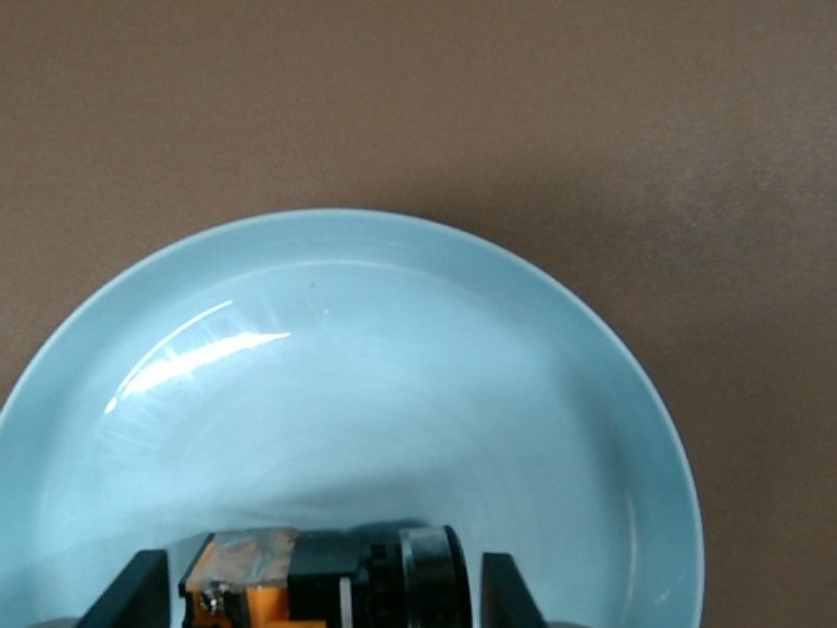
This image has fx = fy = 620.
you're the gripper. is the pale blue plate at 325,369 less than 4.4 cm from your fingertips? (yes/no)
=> no
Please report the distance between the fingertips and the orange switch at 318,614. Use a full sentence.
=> The gap between the jaw tips and the orange switch at 318,614 is about 26 mm.
